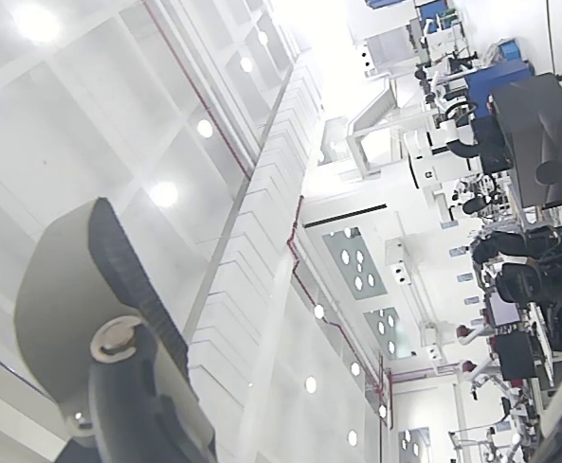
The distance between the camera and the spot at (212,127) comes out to 21 ft.
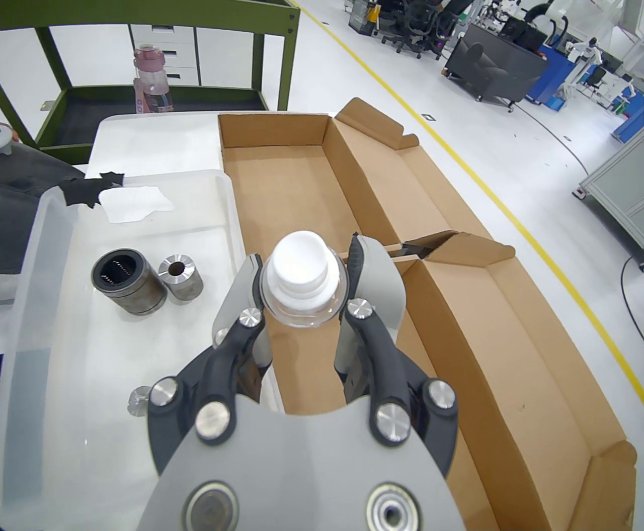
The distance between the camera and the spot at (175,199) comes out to 1 ft.
